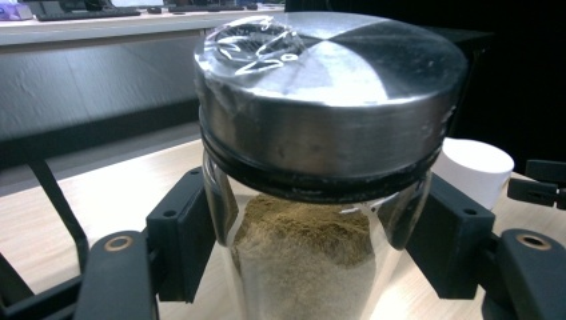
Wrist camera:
Give the depth of the surface at [24, 46] relative to the camera. Tell me briefly. Answer: Somewhere near 1185 mm.
How much farther than the surface at [159, 268] is the surface at [194, 12] from the camera? Tell me briefly. Answer: Just about 1484 mm.
What's the distance from my viewpoint to the surface at [462, 296]? Answer in a sentence. Answer: I'd say 77 mm.
How far apart, point to point, are the surface at [24, 46] and the surface at [159, 268]? Tell me briefly. Answer: Approximately 1599 mm.
Give an estimate of the distance between the surface at [194, 12] and the surface at [489, 268]. Answer in a sentence. Answer: I'd say 1780 mm.
